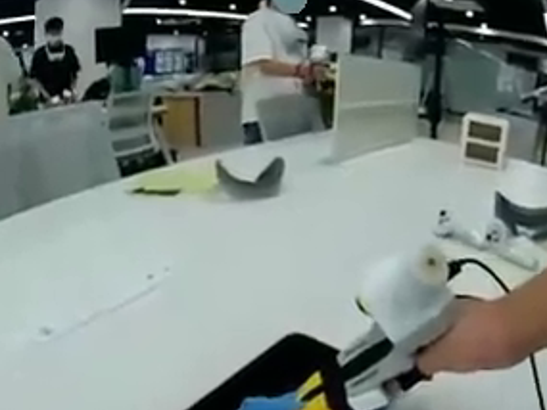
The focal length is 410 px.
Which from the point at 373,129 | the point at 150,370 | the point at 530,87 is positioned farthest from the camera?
the point at 530,87

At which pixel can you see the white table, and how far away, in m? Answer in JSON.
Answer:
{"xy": [50, 317], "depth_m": 0.527}

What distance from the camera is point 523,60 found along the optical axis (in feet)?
17.246

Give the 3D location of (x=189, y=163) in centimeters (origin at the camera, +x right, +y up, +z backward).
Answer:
(-28.1, 14.1, -133.8)

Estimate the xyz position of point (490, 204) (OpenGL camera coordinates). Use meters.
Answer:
(0.595, 0.019, -1.014)

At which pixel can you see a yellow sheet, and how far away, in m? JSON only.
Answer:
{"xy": [169, 182], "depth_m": 1.133}

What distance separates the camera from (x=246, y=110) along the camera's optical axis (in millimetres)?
1814

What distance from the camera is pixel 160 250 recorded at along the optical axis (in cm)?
73.5

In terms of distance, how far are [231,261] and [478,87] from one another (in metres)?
6.135

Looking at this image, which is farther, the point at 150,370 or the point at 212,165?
the point at 212,165

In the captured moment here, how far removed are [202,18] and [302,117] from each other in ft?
15.676

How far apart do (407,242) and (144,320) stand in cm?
51.0

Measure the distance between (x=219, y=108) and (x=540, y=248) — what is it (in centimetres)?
430.2

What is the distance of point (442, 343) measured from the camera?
0.958 feet

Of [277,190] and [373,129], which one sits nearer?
[277,190]

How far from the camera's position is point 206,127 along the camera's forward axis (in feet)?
15.369

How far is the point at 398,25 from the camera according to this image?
5731mm

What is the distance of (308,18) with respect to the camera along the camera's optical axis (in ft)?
18.916

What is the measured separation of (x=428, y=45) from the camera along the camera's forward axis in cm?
220.5
